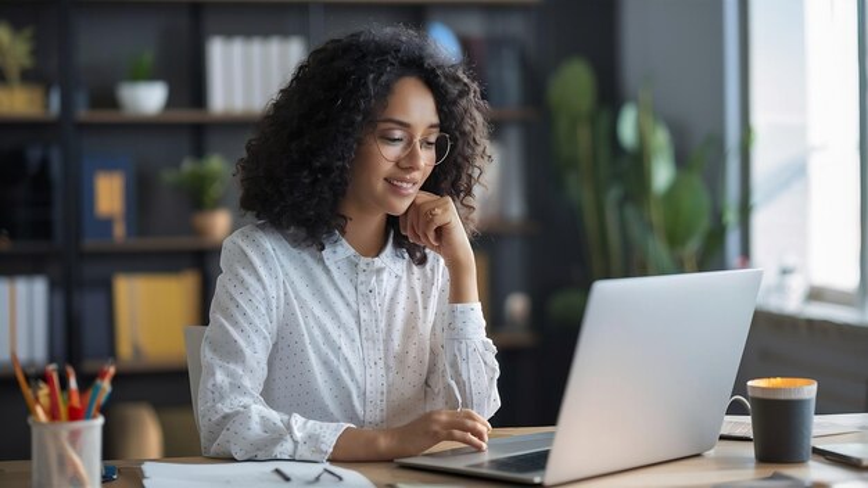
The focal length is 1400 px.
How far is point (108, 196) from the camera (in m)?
4.734
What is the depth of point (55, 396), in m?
1.548
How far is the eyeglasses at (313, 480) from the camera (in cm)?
175.2
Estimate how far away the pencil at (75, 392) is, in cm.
155.2
